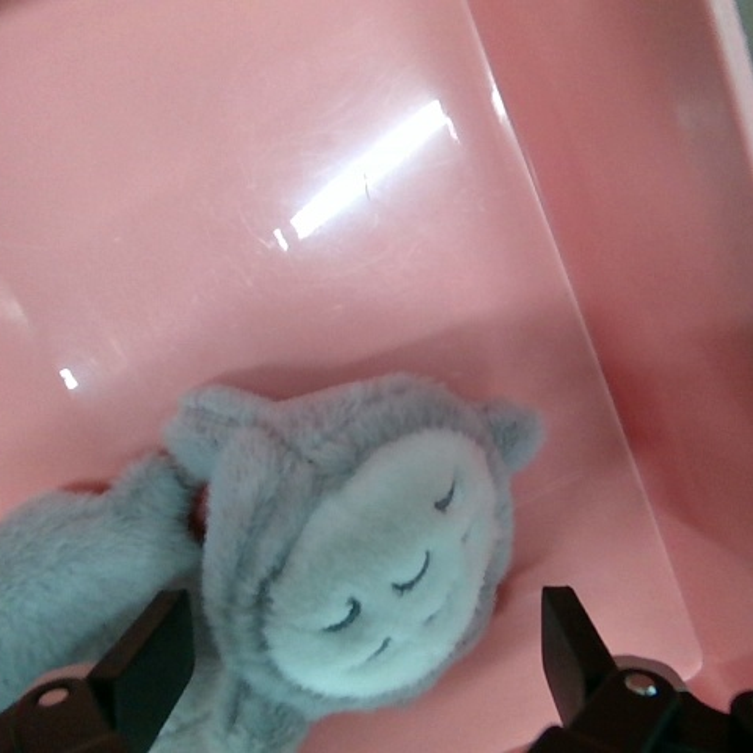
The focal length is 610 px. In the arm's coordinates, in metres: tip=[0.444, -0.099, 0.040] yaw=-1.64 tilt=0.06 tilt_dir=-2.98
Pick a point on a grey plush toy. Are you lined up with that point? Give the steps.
Grey plush toy: pixel (356, 556)
Spot straight below the gripper: (366, 599)
Gap right in the image ≈ -0.001 m
Gap up in the image ≈ 0.026 m
Image right, in the arm's axes = (cos(yaw), sin(yaw)) = (cos(-1.64), sin(-1.64)) = (-0.069, -0.998)
Image up, in the arm's axes = (-sin(yaw), cos(yaw)) = (0.998, -0.069)
Move = gap right * image right + gap up * image up = -0.001 * (-0.069, -0.998) + 0.026 * (0.998, -0.069) = (0.026, -0.001) m
Target = tip + move = (0.444, -0.099) + (0.026, -0.001) = (0.470, -0.100) m
Length of the move = sqrt(0.026^2 + (-0.001)^2) = 0.026 m
Lined up (within 0.02 m)? 0.026 >= 0.02, so no
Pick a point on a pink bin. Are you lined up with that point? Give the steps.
Pink bin: pixel (289, 196)
Spot straight below the gripper: (366, 599)
Gap right in the image ≈ -0.023 m
Gap up in the image ≈ 0.111 m
Image right, in the arm's axes = (cos(yaw), sin(yaw)) = (cos(-1.64), sin(-1.64)) = (-0.069, -0.998)
Image up, in the arm's axes = (-sin(yaw), cos(yaw)) = (0.998, -0.069)
Move = gap right * image right + gap up * image up = -0.023 * (-0.069, -0.998) + 0.111 * (0.998, -0.069) = (0.112, 0.015) m
Target = tip + move = (0.444, -0.099) + (0.112, 0.015) = (0.556, -0.084) m
Length of the move = sqrt(0.112^2 + 0.015^2) = 0.113 m
Lined up (within 0.02 m)? 0.113 >= 0.02, so no
